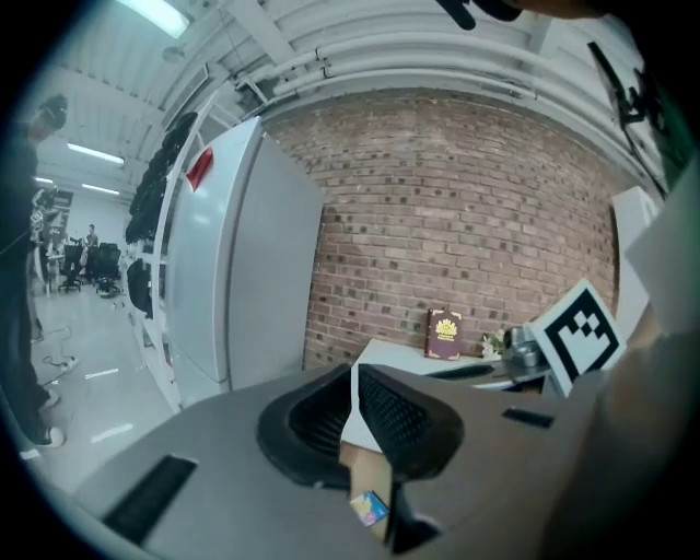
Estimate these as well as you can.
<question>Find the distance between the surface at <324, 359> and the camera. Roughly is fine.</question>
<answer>94 cm</answer>
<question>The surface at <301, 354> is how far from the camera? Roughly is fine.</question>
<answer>89 cm</answer>
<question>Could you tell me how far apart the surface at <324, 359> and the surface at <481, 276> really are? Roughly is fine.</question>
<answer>99 cm</answer>
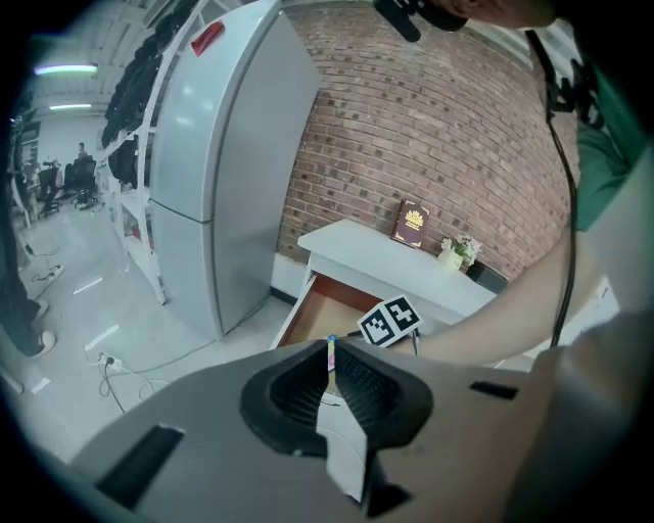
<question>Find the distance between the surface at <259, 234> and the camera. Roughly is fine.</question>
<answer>76 cm</answer>
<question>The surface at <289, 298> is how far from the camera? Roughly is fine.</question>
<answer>115 cm</answer>
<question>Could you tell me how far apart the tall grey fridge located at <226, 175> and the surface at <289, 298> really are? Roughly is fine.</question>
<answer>93 cm</answer>
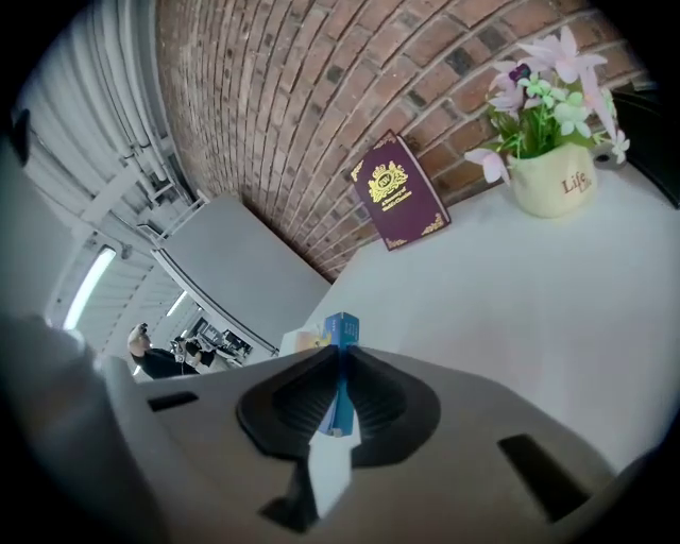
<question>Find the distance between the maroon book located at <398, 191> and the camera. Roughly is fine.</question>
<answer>30 cm</answer>
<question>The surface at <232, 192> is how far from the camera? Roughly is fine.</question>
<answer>95 cm</answer>
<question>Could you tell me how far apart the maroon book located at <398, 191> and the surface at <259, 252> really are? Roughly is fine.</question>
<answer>77 cm</answer>
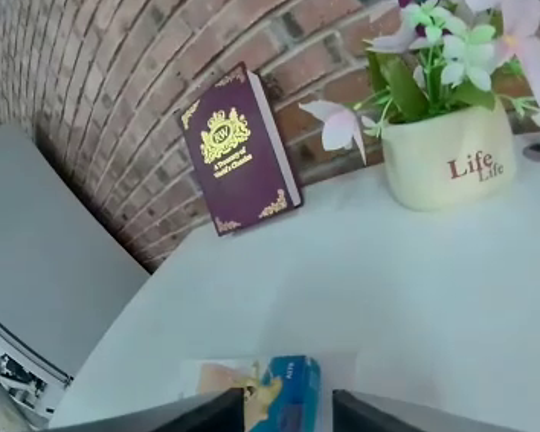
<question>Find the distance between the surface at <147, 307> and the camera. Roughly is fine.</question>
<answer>39 cm</answer>
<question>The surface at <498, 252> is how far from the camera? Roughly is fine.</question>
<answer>12 cm</answer>
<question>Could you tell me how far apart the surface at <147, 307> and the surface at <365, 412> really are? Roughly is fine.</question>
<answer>45 cm</answer>
